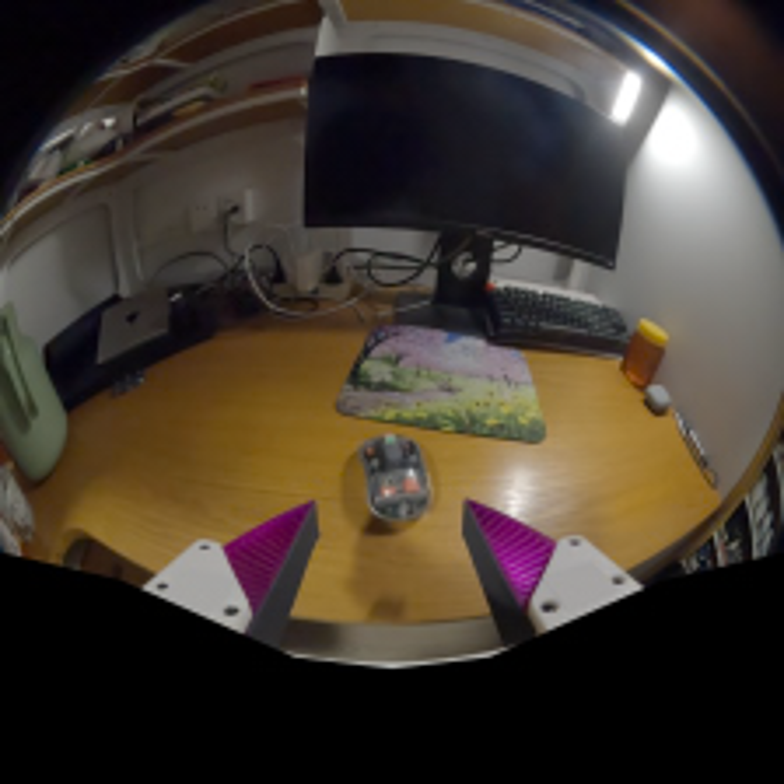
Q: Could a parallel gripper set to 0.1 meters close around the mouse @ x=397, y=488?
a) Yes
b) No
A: a
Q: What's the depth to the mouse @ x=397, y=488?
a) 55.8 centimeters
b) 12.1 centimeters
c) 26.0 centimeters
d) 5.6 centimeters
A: c
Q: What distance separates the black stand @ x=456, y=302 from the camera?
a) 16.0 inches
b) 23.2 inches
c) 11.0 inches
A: b
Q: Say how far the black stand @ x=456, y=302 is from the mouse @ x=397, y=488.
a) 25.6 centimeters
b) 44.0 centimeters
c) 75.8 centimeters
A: b
